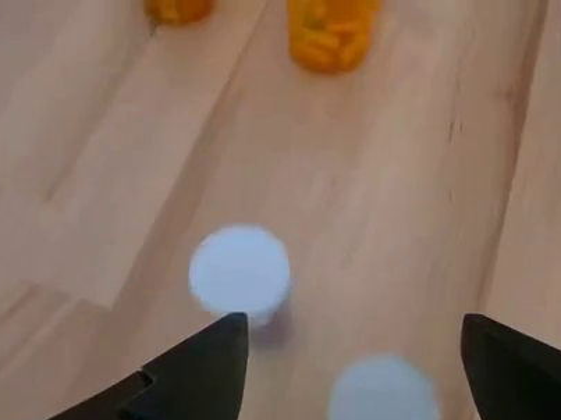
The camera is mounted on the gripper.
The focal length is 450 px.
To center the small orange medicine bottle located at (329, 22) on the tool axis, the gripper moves 0.006 m left and 0.081 m up.
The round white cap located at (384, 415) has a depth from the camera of 0.107 m.
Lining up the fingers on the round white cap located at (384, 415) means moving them 0.005 m right and 0.018 m down.
